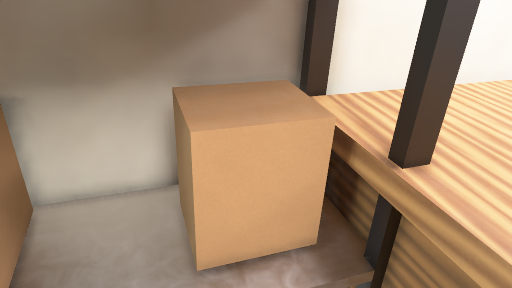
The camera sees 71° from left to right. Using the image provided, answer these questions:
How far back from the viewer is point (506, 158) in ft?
2.20

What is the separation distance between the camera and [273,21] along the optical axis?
33.84 inches

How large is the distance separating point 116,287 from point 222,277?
19.9cm

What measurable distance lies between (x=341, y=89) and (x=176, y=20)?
0.49 m

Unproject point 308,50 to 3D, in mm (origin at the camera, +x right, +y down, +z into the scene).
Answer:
(132, -234, 895)

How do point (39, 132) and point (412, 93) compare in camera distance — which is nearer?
point (412, 93)

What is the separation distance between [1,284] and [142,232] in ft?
0.88

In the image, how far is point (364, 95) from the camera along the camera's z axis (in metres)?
0.96

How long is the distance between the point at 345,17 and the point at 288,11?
0.531 ft

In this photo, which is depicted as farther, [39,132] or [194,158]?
[39,132]

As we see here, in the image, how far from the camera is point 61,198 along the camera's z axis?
887mm

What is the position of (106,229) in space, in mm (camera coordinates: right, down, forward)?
(-339, 194, 809)

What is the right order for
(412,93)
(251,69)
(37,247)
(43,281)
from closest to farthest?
(412,93), (43,281), (37,247), (251,69)

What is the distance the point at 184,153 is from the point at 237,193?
0.411ft

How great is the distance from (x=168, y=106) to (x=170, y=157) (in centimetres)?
14.3

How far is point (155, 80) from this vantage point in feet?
2.73

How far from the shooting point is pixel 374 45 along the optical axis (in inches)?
38.73

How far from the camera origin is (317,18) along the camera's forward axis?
85.0cm

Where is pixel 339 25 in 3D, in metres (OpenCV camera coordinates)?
(0.216, -0.306, 0.922)

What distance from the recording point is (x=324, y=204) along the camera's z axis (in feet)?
3.04

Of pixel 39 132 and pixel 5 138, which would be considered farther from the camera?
pixel 39 132

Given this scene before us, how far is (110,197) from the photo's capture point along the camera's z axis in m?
0.92

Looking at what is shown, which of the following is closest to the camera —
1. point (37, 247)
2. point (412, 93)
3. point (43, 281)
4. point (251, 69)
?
point (412, 93)
